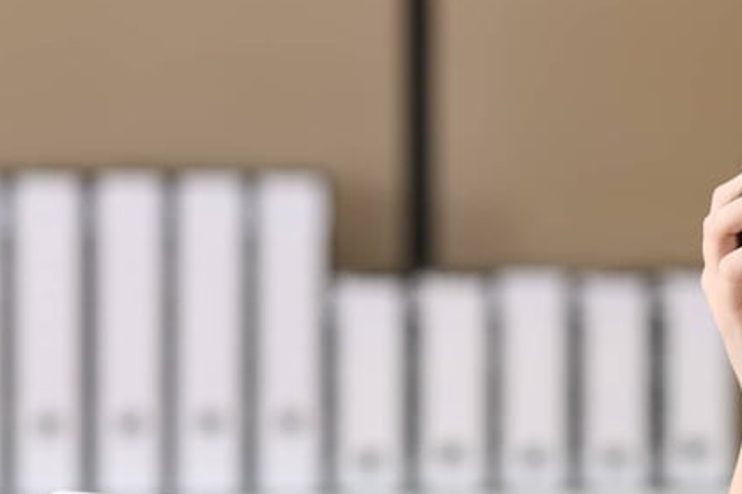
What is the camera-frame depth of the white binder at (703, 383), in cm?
544.9
